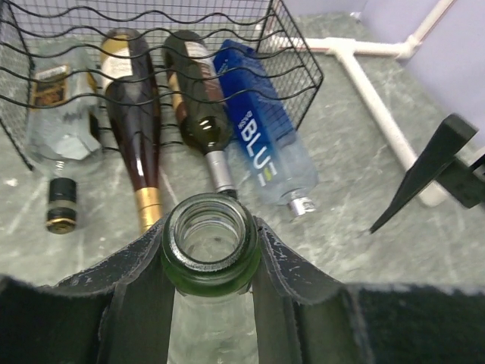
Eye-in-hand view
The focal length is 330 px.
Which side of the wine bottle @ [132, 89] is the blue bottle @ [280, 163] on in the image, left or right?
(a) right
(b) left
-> a
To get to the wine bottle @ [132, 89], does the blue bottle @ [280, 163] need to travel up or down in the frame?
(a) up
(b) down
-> a
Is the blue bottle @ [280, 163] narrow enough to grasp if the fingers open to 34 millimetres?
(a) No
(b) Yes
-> a
